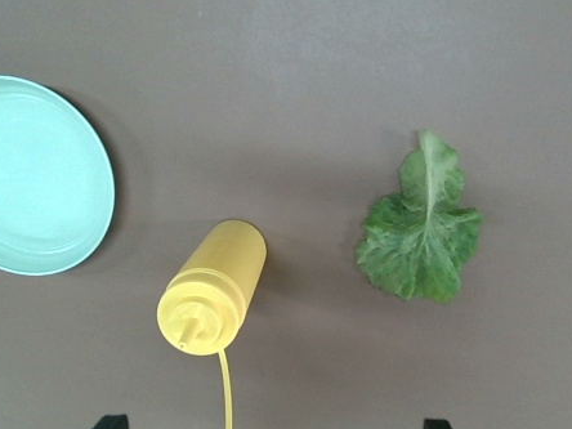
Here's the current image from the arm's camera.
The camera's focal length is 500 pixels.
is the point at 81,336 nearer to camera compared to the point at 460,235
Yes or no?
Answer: no
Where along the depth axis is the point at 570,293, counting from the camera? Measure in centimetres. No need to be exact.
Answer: Close to 49 centimetres.
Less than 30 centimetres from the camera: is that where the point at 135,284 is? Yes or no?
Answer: no
